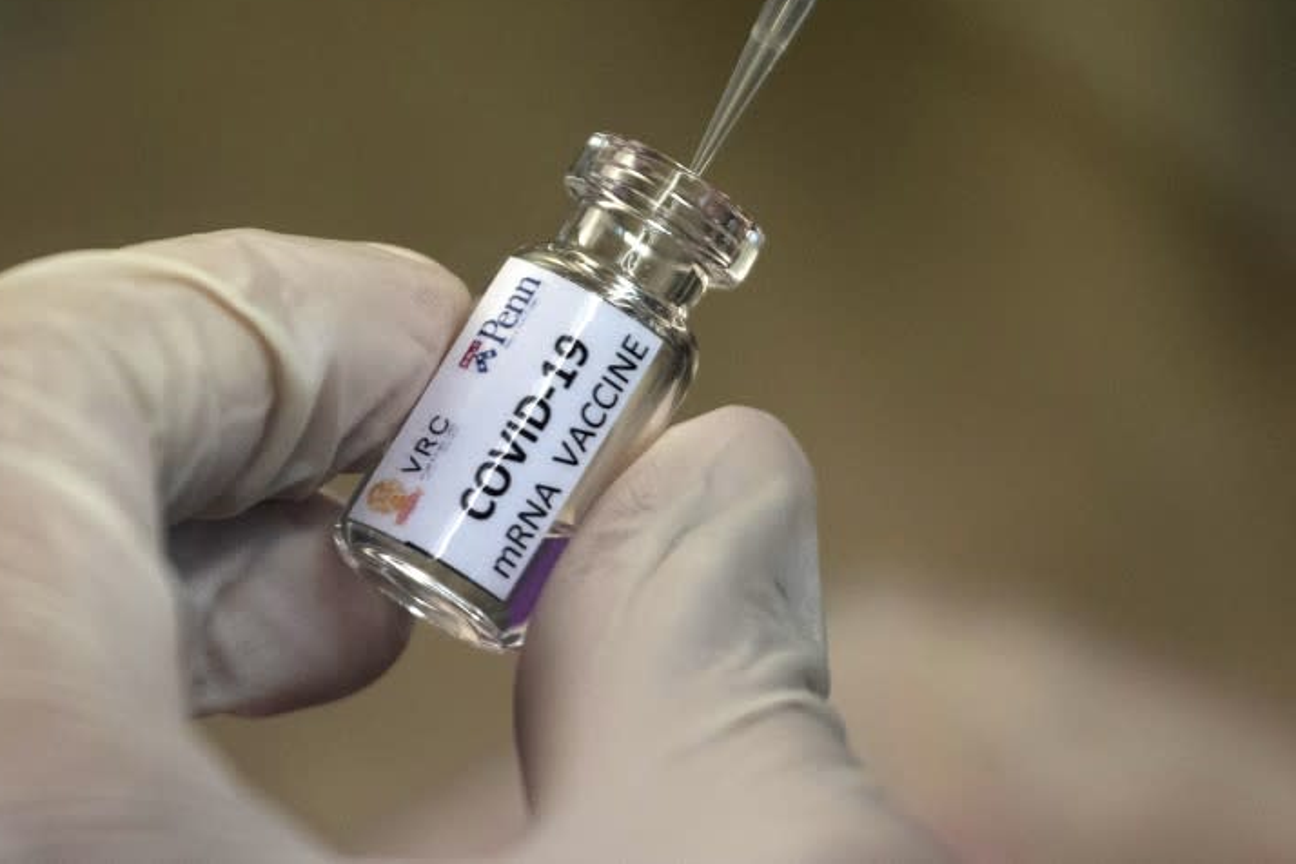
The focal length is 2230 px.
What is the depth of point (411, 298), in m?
0.155
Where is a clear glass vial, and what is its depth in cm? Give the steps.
Location: (549, 392)
Edge pixels: (407, 607), (690, 171)
Apparent size = sqrt((690 - 407)**2 + (607 - 171)**2) = 520 px
True size ~ 3.3 cm
Distance = focal length * true size / apparent size = 2230 * 3.3 / 520 = 14.2 cm
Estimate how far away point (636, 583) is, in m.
0.145
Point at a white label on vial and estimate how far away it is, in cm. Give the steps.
Location: (507, 427)
Edge pixels: (431, 554), (590, 293)
Apparent size = sqrt((590 - 431)**2 + (554 - 293)**2) = 306 px
True size ~ 1.9 cm
Distance = focal length * true size / apparent size = 2230 * 1.9 / 306 = 13.8 cm
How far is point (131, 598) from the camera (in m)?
0.128
